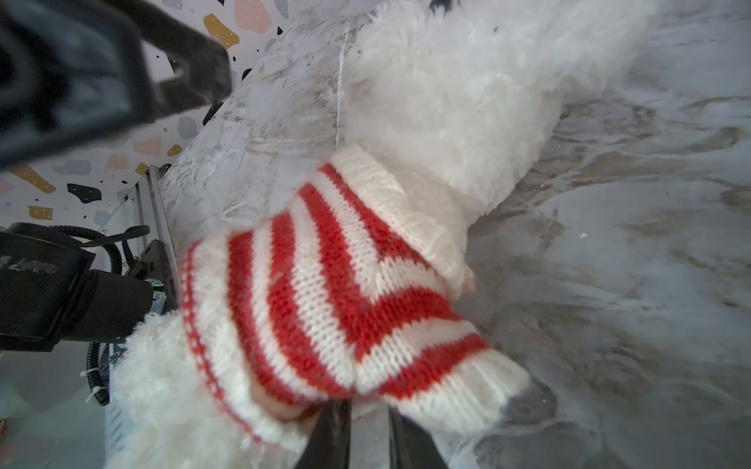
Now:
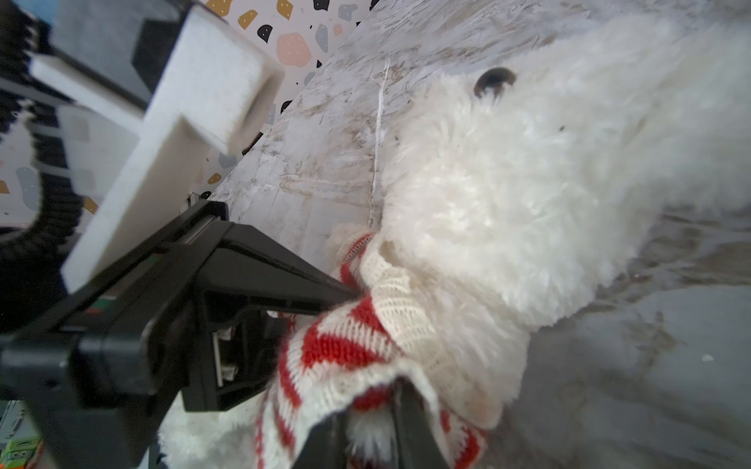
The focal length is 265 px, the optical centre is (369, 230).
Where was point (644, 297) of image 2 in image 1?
[546, 200]
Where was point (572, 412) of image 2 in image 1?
[493, 290]
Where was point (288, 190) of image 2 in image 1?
[254, 152]
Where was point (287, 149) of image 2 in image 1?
[250, 114]
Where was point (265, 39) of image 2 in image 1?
[222, 2]
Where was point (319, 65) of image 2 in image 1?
[280, 31]
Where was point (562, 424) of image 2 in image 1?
[485, 300]
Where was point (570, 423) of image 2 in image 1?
[491, 297]
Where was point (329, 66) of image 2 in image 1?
[289, 31]
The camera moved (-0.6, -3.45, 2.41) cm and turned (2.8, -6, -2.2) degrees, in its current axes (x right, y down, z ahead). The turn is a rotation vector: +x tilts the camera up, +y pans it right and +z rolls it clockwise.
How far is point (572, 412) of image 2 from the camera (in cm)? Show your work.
Match in image 1: (493, 290)
Lens distortion: small, but non-square pixels can throw off triangulation
Depth: about 12.0 cm
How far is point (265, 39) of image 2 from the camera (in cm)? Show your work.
Match in image 1: (222, 2)
Lens distortion: small, but non-square pixels can throw off triangulation
Depth: about 45.1 cm
